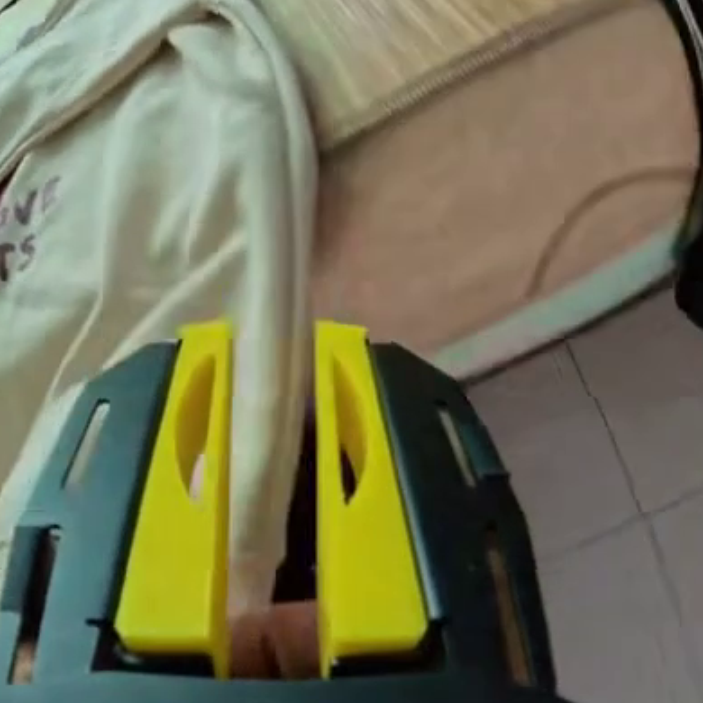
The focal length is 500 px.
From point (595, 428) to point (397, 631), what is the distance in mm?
701

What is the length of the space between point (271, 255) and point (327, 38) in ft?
0.48

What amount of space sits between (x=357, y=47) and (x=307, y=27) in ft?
0.16

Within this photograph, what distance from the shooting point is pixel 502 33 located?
0.673 ft

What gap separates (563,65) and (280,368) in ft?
0.62

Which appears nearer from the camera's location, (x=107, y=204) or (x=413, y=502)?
(x=413, y=502)

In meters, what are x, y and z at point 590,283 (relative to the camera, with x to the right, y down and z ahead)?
(0.156, -0.043, 0.310)

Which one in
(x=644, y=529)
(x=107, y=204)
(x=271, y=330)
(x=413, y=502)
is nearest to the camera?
(x=413, y=502)

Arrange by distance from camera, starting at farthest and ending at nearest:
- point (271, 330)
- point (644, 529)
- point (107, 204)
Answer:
point (644, 529), point (107, 204), point (271, 330)

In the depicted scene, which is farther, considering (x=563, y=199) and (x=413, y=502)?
(x=563, y=199)

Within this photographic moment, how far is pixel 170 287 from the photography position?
24.3 centimetres

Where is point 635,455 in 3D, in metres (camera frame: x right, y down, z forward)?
(0.398, 0.141, 0.640)

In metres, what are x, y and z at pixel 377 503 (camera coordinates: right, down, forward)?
(0.004, 0.024, 0.078)

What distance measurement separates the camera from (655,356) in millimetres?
662

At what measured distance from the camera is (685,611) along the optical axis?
1.803ft

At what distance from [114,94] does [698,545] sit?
82.8 cm

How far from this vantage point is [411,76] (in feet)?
0.72

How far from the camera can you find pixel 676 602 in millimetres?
558

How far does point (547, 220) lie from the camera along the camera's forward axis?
0.25 m

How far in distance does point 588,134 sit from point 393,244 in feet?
0.37

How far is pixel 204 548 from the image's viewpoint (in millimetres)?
68

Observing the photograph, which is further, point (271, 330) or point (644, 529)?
point (644, 529)

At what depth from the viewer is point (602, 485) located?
64.8cm
